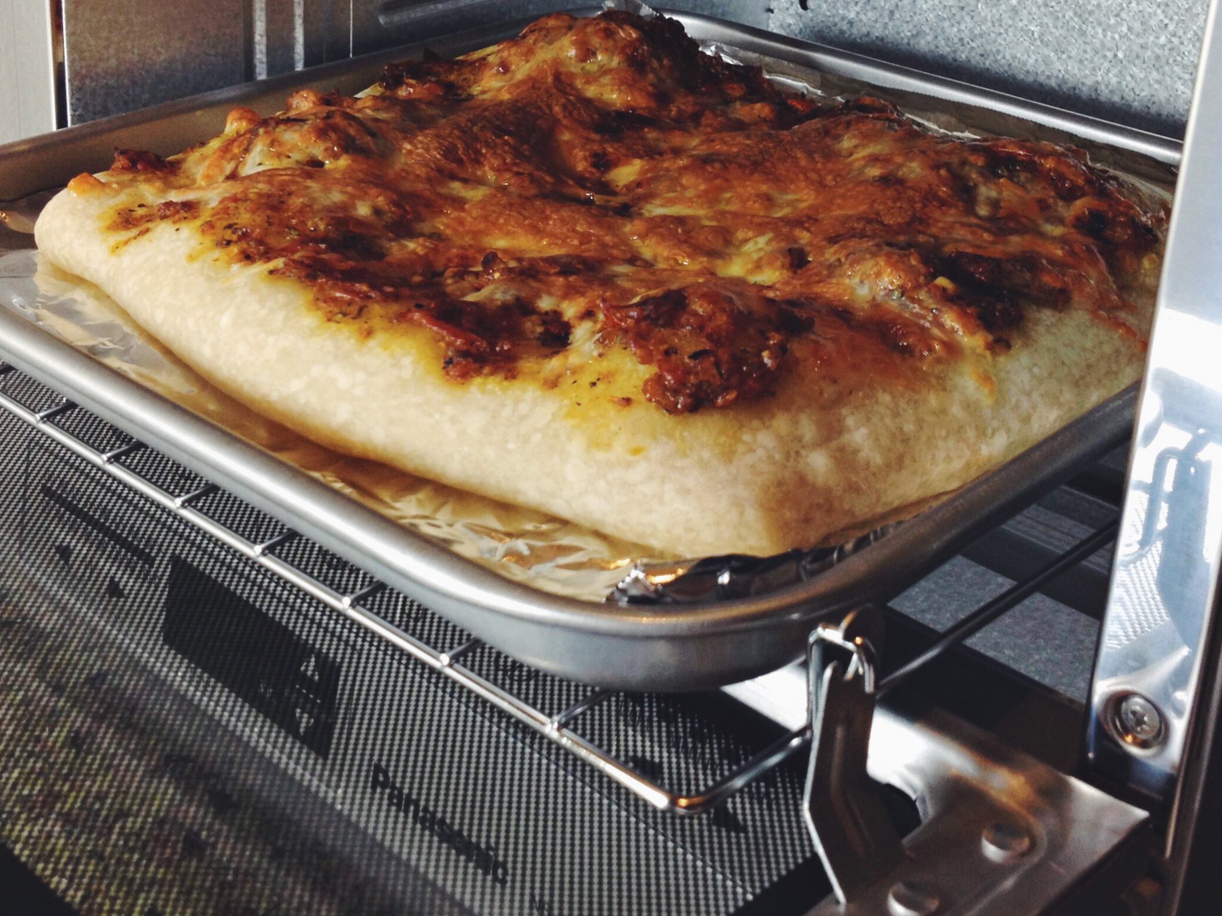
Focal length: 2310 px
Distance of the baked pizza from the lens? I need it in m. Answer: Depth: 0.65 m.
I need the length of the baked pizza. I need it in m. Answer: I'd put the baked pizza at 0.31 m.
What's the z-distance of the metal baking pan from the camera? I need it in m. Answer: I'd estimate 0.53 m.
